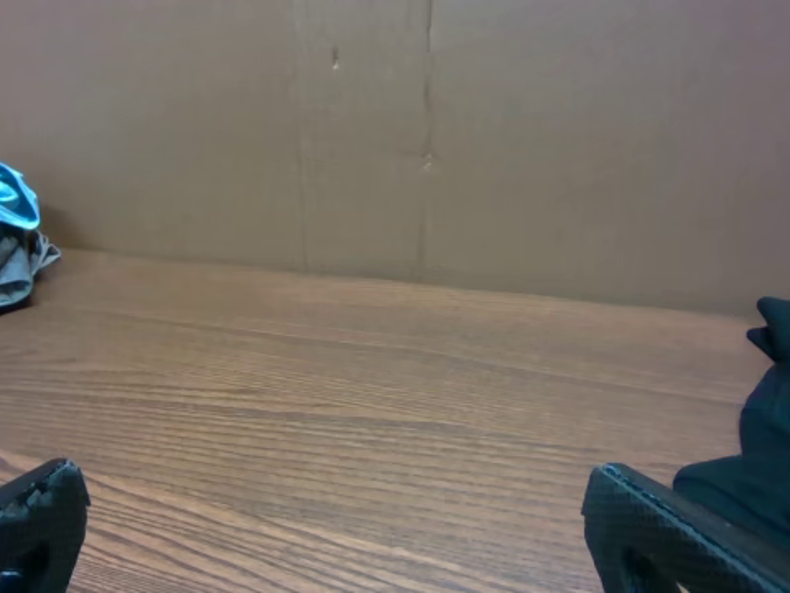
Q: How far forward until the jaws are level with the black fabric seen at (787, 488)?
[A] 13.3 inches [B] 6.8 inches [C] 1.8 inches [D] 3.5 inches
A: B
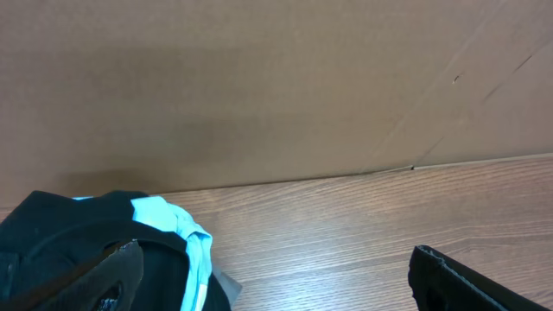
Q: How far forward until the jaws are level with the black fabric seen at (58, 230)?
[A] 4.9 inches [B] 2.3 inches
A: A
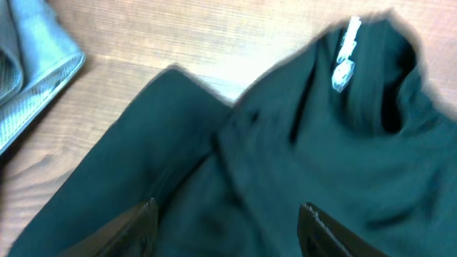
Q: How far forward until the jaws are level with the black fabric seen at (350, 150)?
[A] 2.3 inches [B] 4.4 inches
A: B
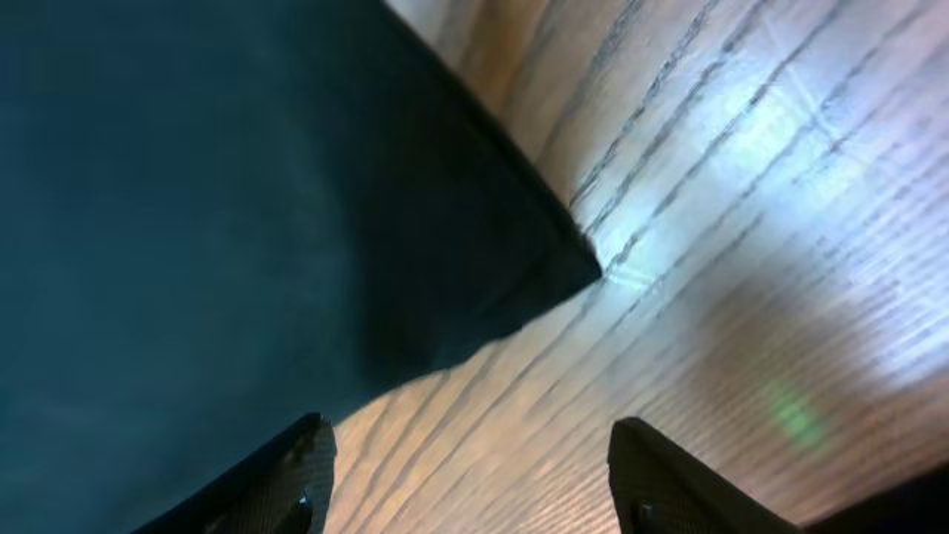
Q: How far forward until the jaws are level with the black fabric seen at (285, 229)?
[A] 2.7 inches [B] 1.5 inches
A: B
